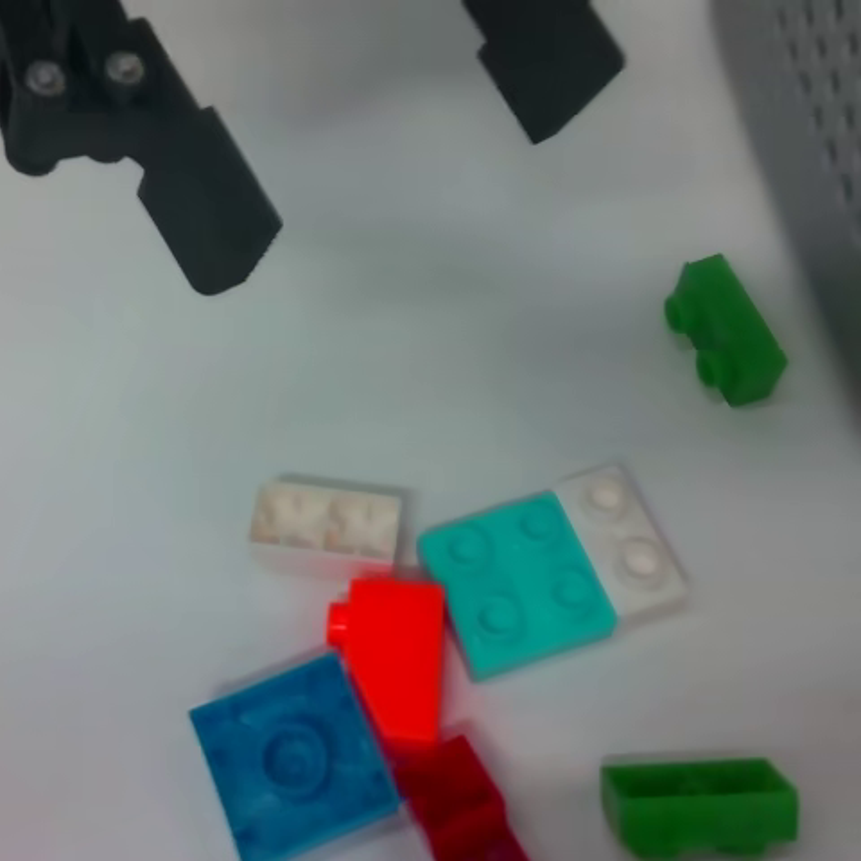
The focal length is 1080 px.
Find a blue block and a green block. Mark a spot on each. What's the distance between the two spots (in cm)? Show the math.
Blue block: pixel (300, 775), depth ≈ 20.9 cm
Green block: pixel (711, 309), depth ≈ 24.2 cm
Offset in the image plane ≈ 13.0 cm
Depth offset = 24.2 - 20.9 = 3.3 cm
Distance = sqrt(offset in the image plane^2 + depth offset^2) = sqrt(13.0^2 + 3.3^2) = 13.4 cm
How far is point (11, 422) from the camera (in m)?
0.256
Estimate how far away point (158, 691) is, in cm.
22.4
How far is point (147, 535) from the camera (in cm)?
24.0
